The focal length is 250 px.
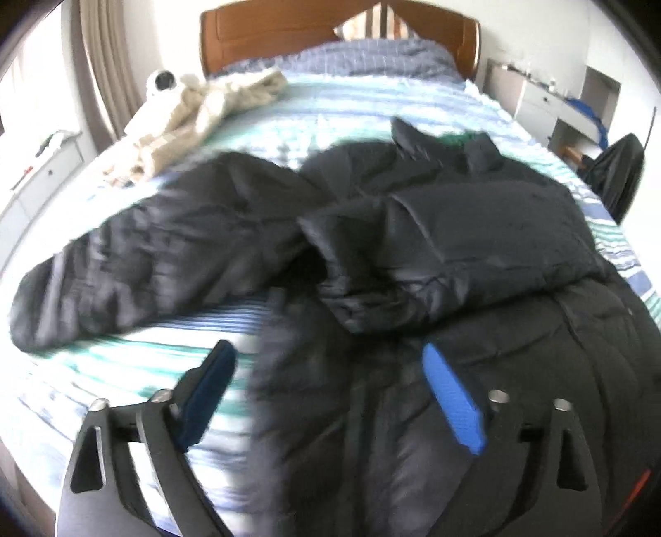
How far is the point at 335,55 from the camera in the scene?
999mm

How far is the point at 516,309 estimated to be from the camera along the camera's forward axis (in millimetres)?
162

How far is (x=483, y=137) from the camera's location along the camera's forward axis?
0.370 metres

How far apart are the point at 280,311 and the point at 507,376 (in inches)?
6.31

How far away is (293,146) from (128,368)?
38.7 centimetres

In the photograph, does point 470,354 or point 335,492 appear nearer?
point 335,492

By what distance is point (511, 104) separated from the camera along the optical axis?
1100 mm

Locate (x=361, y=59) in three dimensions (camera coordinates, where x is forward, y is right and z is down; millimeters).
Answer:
(968, 167, -1124)

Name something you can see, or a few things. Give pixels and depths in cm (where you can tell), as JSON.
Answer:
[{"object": "wooden headboard", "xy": [288, 32]}, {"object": "black chair", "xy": [620, 169]}, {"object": "striped bed", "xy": [322, 103], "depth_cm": 58.9}, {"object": "beige garment", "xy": [198, 120], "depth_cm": 42.0}, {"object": "large black puffer jacket", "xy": [434, 256], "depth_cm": 17.3}]

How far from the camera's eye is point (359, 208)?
7.42 inches

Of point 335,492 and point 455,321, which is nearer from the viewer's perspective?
point 335,492

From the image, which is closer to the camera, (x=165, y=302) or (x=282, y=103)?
(x=165, y=302)

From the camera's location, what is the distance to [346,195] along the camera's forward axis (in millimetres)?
263

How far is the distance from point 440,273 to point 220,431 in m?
0.183

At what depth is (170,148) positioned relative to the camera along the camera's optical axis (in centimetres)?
33.6

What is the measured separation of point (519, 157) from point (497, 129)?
0.748ft

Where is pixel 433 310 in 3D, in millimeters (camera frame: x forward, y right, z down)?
(155, 68, 23)

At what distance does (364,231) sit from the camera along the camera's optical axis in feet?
0.593
